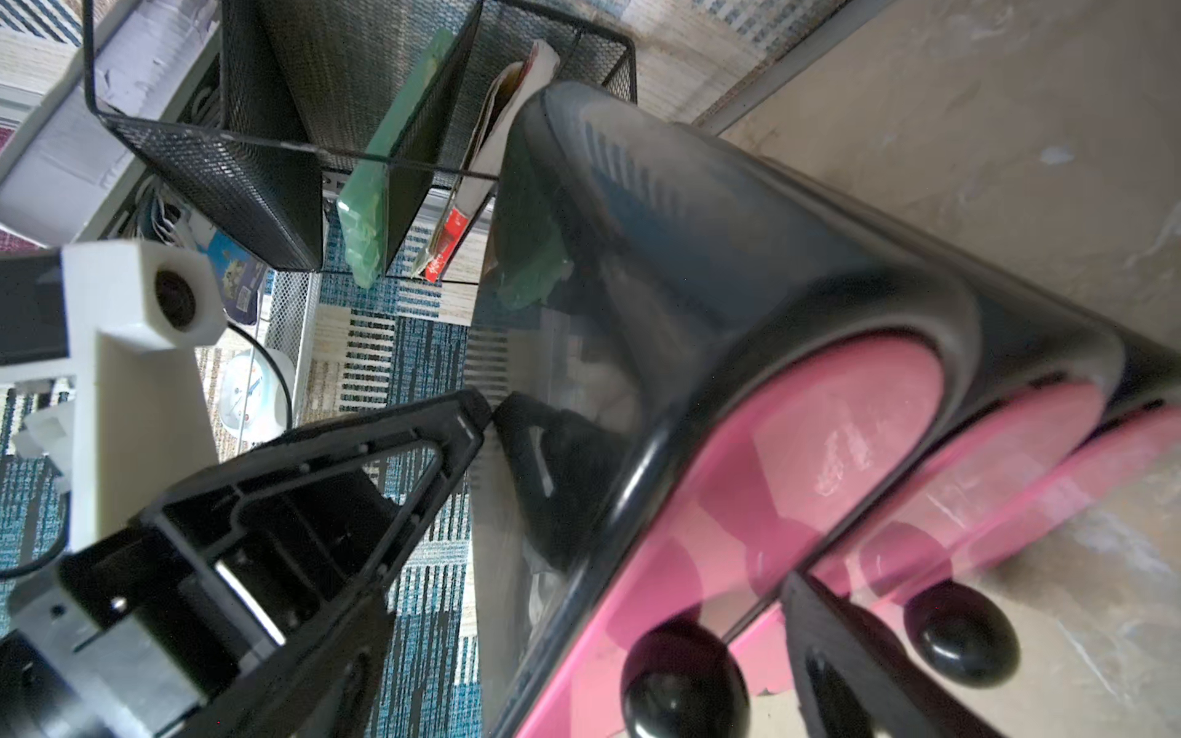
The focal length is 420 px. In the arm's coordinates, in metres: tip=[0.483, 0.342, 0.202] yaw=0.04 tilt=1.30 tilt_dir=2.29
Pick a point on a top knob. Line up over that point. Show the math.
Top knob: pixel (684, 690)
Spot straight below the gripper: (653, 599)
Gap right in the image ≈ 0.002 m
Gap up in the image ≈ -0.018 m
Image right, in the arm's axes = (cos(yaw), sin(yaw)) = (cos(0.04), sin(0.04)) = (0.999, 0.040)
Image up, in the arm's axes = (-sin(yaw), cos(yaw)) = (-0.040, 0.999)
Move = gap right × image right + gap up × image up = 0.002 × (0.999, 0.040) + (-0.018) × (-0.040, 0.999) = (0.003, -0.018) m
Goal = tip + move = (0.483, 0.342) + (0.003, -0.018) = (0.486, 0.324) m
Length of the move = √(0.003² + (-0.018)²) = 0.018 m
Lined up before moving (within 0.02 m)? 0.018 < 0.02, so yes
